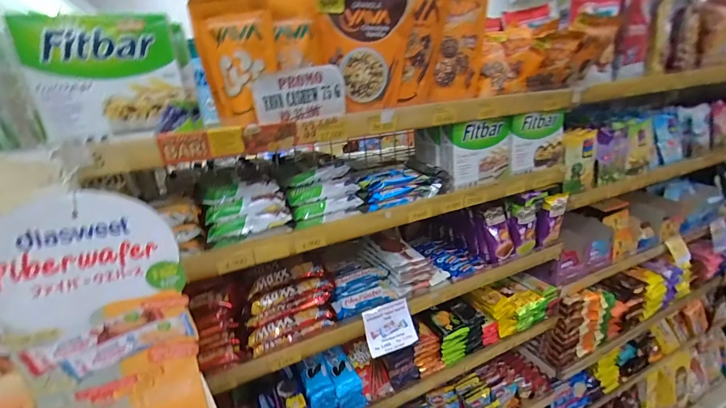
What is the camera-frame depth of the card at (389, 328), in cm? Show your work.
Edge pixels: (365, 337), (413, 321)
Actual size across the view: about 9.5 cm
Apparent size = sqrt((413 - 365)^2 + (337 - 321)^2) = 51 px
Focal length: about 340 px
Depth = focal length * actual size / apparent size = 340 * 9.5 / 51 = 63.3 cm
